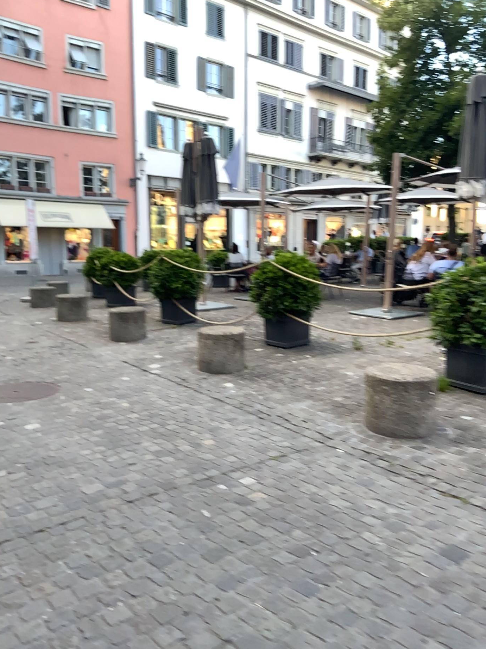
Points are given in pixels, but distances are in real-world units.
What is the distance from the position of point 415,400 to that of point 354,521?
4.54 feet

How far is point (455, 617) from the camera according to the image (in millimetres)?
2006

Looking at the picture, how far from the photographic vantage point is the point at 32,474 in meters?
3.17

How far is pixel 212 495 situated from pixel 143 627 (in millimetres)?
1038

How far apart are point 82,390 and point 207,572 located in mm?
3040

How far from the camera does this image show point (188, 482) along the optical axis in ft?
10.2

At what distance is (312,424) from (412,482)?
1118 millimetres

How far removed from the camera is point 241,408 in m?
4.57

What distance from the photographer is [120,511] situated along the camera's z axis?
2760 mm

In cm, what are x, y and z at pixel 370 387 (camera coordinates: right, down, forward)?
(88, 44, 391)

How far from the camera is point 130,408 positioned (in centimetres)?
447

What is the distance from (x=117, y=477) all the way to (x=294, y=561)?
123 centimetres

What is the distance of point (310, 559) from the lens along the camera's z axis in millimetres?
2361

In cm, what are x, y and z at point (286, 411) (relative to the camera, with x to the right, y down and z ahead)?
(35, 69, 452)

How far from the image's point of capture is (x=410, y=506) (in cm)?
286

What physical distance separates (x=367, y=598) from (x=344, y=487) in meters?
1.00

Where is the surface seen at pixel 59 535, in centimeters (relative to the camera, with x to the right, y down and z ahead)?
(-82, 94, 254)

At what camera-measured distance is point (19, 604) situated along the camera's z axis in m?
2.07
